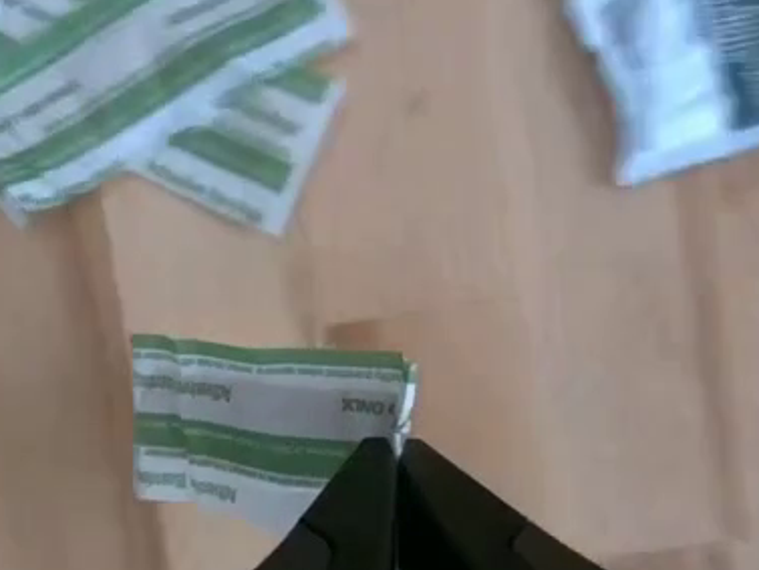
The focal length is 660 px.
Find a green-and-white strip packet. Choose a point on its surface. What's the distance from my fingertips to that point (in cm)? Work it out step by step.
Where the fingertips would meet: pixel (400, 463), depth ≈ 10.9 cm
Green-and-white strip packet: pixel (252, 417), depth ≈ 13.1 cm
Forward = object depth − fingertip depth = 13.1 − 10.9 = 2.2 cm
Right of the fingertips ≈ -2.7 cm
Down from the fingertips ≈ -0.5 cm
Distance = √(forward² + right² + down²) = √(2.2² + (-2.7)² + (-0.5)²) = 3.5 cm
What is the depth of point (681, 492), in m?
0.145
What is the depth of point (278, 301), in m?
0.143
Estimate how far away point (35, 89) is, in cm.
13.9
